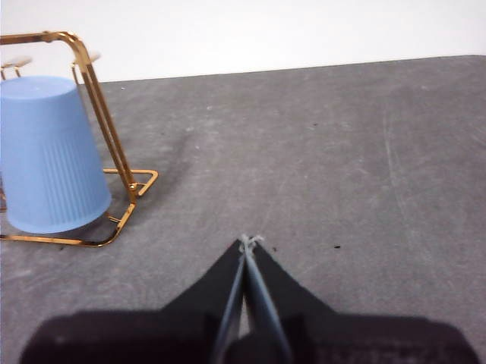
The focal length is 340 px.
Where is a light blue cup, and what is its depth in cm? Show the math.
Position in the image: (56, 189)
Endpoints: (42, 76), (62, 231)
Apparent size = sqrt((62 - 42)^2 + (231 - 76)^2) = 156 px
Real size: about 12.1 cm
Distance from the camera = focal length * real size / apparent size = 340 * 12.1 / 156 = 26.4 cm
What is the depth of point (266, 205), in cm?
34.5
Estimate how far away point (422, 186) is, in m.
0.347
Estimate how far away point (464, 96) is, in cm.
51.6
